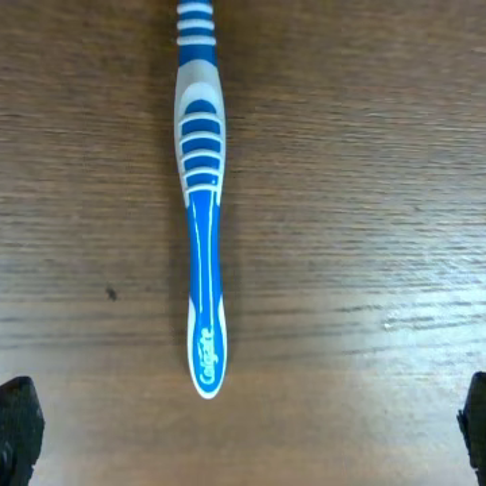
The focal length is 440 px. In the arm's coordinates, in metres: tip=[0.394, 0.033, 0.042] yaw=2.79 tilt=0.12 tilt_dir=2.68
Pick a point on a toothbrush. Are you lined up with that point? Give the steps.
Toothbrush: at (199, 108)
Where the gripper would land: (232, 269)
Gap right in the picture ≈ -0.008 m
Gap up in the picture ≈ 0.054 m
Picture right, in the arm's axes = (cos(yaw), sin(yaw)) = (cos(2.79), sin(2.79)) = (-0.939, 0.344)
Picture up, in the arm's axes = (-sin(yaw), cos(yaw)) = (-0.344, -0.939)
Move = gap right × picture right + gap up × picture up = -0.008 × (-0.939, 0.344) + 0.054 × (-0.344, -0.939) = (-0.011, -0.053) m
Target = tip + move = (0.394, 0.033) + (-0.011, -0.053) = (0.383, -0.020) m
Distance to move = √((-0.011)² + (-0.053)²) = 0.054 m
Lined up (within 0.02 m)? 0.054 ≥ 0.02, so no
